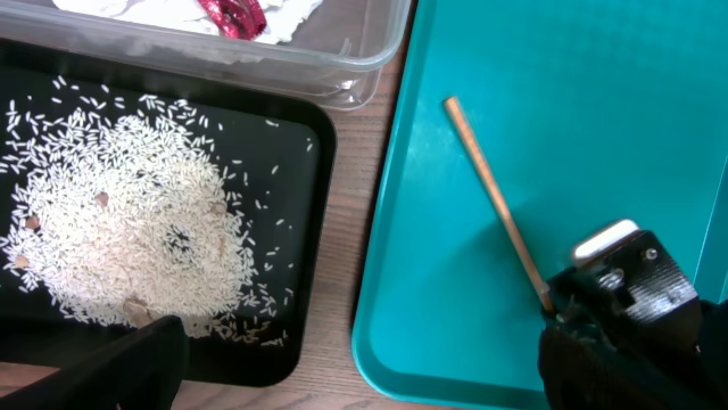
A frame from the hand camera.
For a straight-on approach to the teal tray seen at (587, 79), shift the end effector eighteen centimetres to the right and three centimetres up.
The side of the gripper that the black tray seen at (47, 341) is on is the left.
For the arm to point straight at the black tray seen at (47, 341), its up/down shift in the gripper's own frame is twelve centimetres down.
